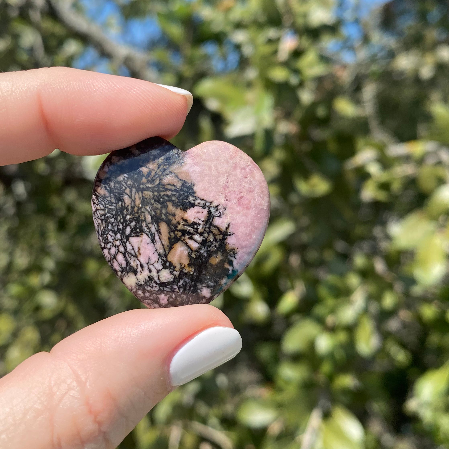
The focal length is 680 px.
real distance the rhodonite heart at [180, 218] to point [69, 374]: 3 centimetres.
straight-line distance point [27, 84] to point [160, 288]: 5 centimetres.
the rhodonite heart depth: 12 centimetres.
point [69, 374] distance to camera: 11 centimetres.
